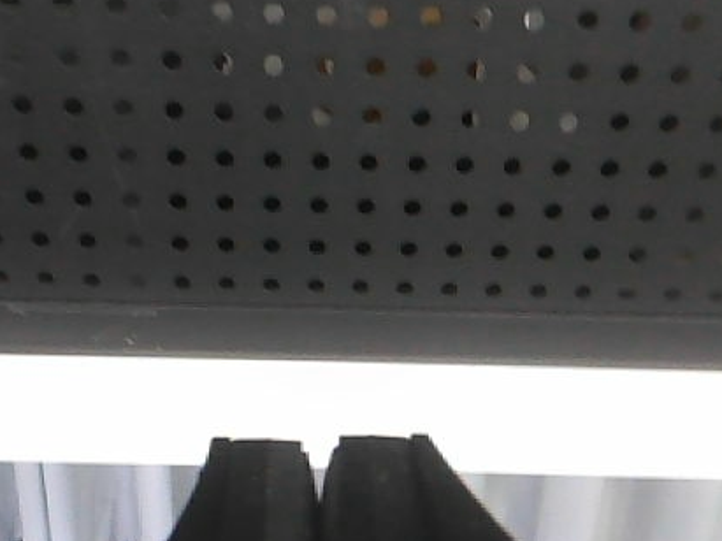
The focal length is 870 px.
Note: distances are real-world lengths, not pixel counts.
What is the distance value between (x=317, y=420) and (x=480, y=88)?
12.8cm

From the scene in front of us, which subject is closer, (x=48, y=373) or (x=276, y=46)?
(x=276, y=46)

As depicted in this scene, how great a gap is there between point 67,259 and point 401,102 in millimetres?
130

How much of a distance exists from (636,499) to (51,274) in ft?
3.845

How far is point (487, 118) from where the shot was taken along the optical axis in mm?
289

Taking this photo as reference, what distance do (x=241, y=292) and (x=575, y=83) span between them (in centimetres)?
13.5

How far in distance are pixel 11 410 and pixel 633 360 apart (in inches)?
9.04

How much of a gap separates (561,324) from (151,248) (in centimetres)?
15.2

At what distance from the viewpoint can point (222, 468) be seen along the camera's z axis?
103 mm

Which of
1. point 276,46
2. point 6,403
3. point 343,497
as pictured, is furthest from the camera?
point 6,403

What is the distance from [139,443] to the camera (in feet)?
1.012

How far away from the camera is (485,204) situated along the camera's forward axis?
0.302 meters

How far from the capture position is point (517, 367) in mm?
333

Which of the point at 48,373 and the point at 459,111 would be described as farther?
the point at 48,373

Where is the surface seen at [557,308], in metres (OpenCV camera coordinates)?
(0.072, 0.014, 0.323)

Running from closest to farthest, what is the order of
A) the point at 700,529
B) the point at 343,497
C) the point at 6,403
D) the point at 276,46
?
the point at 343,497
the point at 276,46
the point at 6,403
the point at 700,529

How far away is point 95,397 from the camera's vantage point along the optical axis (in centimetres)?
30.9

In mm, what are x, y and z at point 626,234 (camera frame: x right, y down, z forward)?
(92, -13, 310)

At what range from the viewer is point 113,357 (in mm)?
323

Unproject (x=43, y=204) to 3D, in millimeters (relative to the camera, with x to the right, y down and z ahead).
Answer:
(-110, -23, 295)

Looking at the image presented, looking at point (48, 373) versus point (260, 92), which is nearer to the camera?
point (260, 92)

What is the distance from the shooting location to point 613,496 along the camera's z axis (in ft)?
4.207

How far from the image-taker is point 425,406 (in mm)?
316
